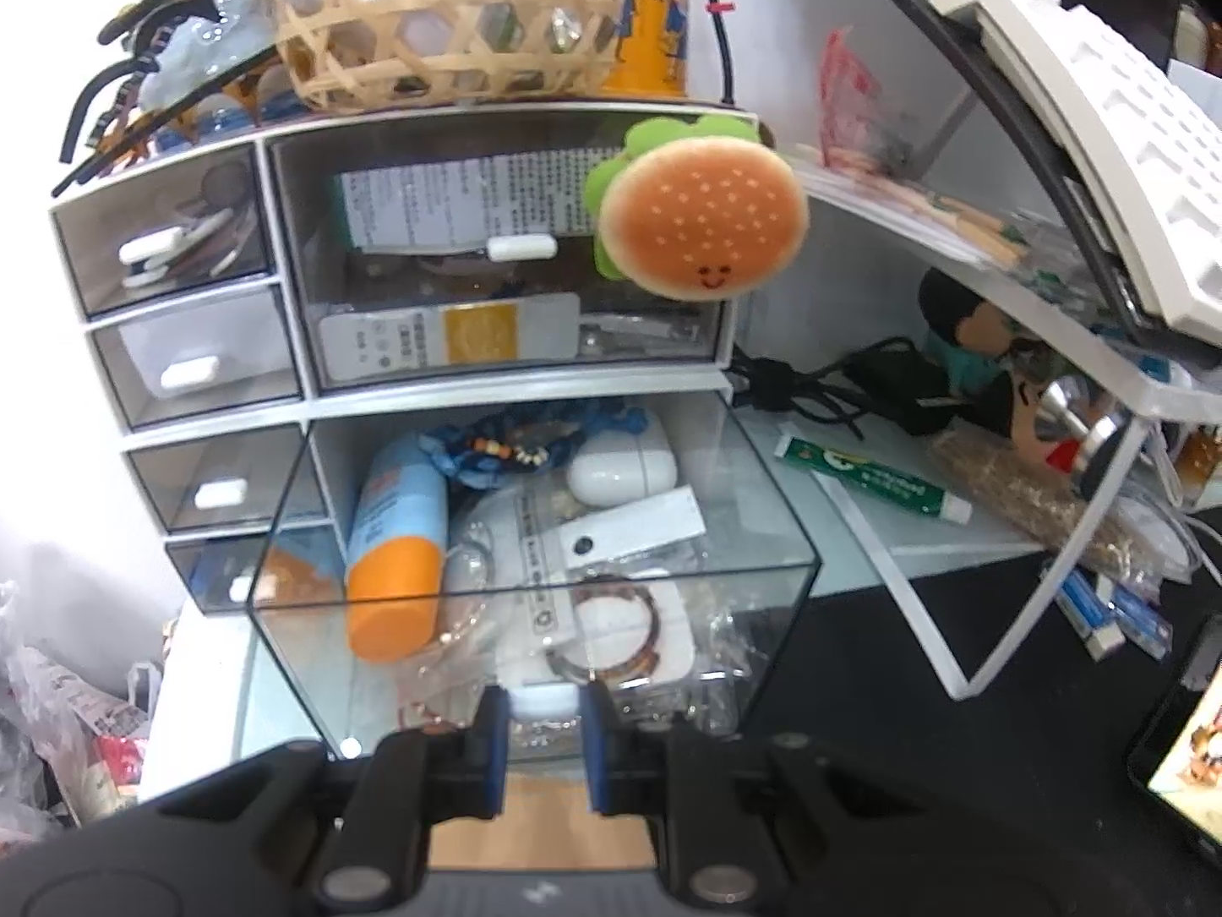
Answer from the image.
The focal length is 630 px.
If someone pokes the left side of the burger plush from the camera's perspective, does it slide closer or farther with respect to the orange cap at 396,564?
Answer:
farther
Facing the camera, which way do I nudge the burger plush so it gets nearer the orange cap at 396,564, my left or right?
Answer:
right
